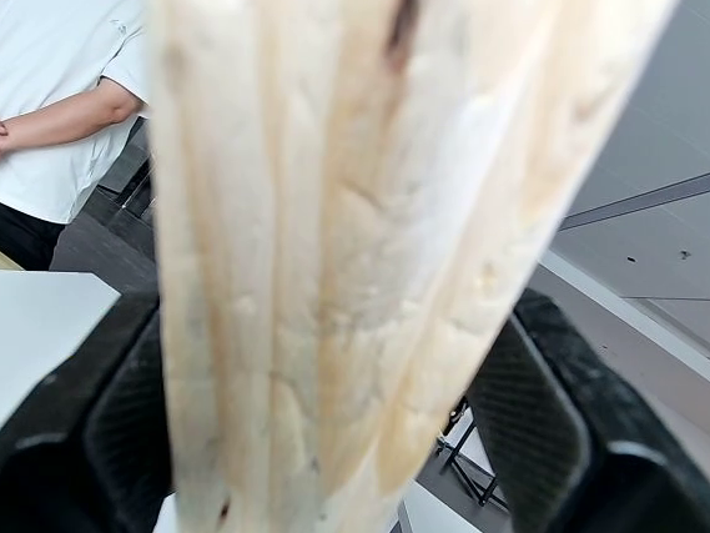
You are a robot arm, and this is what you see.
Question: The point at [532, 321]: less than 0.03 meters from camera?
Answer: Nope.

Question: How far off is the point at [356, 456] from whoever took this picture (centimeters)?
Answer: 6.3 centimeters.

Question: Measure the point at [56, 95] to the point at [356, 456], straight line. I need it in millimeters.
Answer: 1116 millimeters.

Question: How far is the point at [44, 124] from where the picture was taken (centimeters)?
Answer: 80.0 centimeters.

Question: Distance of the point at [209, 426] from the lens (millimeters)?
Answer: 60 millimeters.

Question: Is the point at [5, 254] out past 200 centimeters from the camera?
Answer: Nope.

